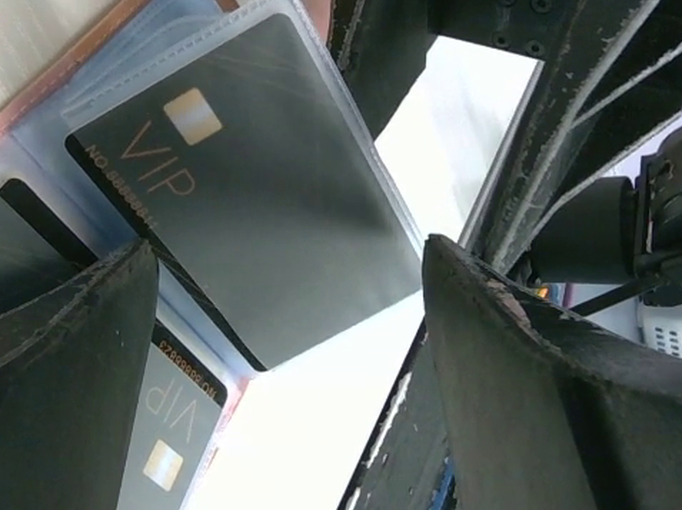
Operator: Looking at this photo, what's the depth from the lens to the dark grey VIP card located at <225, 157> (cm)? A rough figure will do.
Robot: 13 cm
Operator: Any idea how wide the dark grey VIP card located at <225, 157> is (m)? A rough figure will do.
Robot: 0.05 m
